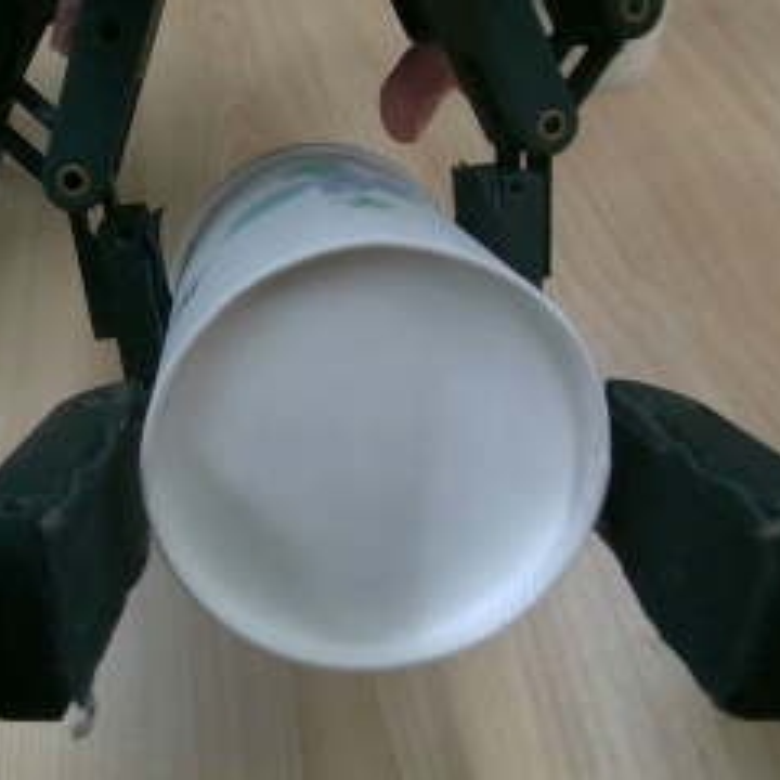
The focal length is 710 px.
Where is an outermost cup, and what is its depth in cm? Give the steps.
Location: (378, 459)
Edges: (199, 596), (495, 259)
Apparent size = √((495 − 199)² + (596 − 259)²) = 449 px
Physical size ≈ 5.0 cm
Depth = focal length × physical size / apparent size = 710 × 5.0 / 449 = 7.9 cm
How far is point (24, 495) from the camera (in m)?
0.068
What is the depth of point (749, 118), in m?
0.274
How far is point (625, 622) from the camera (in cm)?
17.8
